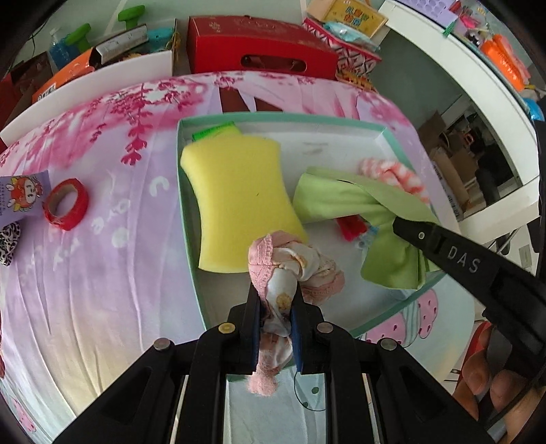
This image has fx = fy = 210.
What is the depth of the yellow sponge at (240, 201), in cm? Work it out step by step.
Actual span ≈ 6.2 cm
Opposite edges: (199, 209), (286, 193)
Span in pixels = sqrt((286 - 199)^2 + (209 - 193)^2) = 88 px
Distance from the camera = focal length * actual span / span in pixels = 210 * 6.2 / 88 = 14.8 cm
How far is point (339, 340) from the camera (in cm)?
6.9
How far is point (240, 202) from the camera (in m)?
0.133
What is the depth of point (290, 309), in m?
0.097
